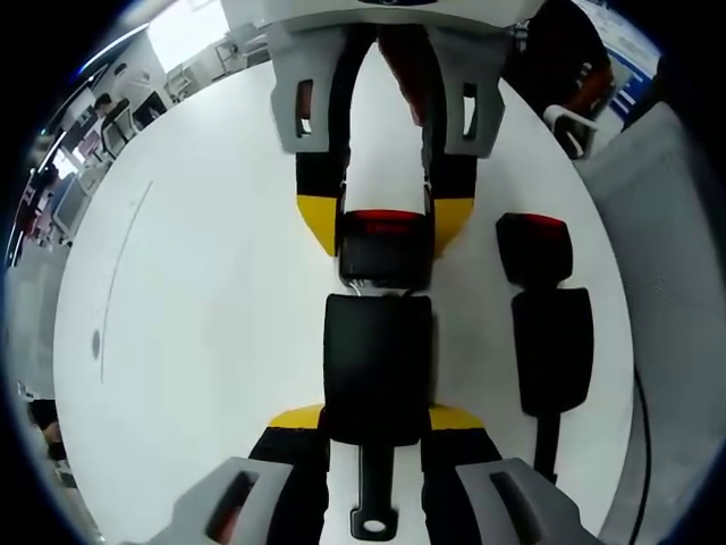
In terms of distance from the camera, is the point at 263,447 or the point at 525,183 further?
the point at 525,183

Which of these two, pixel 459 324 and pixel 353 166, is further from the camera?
pixel 353 166

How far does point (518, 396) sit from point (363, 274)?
12.1 cm

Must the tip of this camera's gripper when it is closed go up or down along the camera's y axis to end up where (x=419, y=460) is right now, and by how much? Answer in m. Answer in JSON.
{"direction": "down", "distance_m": 0.040}

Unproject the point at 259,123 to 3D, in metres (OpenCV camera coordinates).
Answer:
(-0.137, -0.198, 0.211)

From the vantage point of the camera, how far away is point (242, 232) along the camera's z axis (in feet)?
0.529

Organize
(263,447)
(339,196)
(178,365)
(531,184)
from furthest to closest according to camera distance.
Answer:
(531,184) → (178,365) → (339,196) → (263,447)

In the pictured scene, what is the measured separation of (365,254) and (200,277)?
134 mm

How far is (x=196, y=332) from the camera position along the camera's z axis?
0.139m

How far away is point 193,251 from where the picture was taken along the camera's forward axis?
0.160 meters

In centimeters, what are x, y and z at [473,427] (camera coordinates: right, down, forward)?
(3.7, 5.2, 7.5)

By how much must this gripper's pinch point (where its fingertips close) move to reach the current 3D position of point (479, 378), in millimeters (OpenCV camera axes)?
(58, -7, 9)

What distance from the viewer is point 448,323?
0.135 m

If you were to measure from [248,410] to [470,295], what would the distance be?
156mm

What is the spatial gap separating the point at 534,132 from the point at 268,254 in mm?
319

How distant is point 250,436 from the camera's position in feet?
0.385

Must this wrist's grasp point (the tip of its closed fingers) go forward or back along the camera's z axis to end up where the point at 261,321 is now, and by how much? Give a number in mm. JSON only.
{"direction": "forward", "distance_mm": 24}

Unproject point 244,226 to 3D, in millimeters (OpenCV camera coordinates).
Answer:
(-101, -49, 163)

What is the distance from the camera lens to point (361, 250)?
4.93 inches

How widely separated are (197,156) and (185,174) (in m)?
0.031

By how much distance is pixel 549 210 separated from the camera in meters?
0.159

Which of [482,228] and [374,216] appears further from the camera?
[482,228]

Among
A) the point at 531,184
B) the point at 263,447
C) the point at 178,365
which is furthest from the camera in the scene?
the point at 531,184

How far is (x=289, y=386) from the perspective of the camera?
0.418 feet

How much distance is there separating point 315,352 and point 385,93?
28.6 centimetres

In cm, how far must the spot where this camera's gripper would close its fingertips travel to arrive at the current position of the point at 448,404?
3.9

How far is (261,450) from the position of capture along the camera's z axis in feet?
0.205
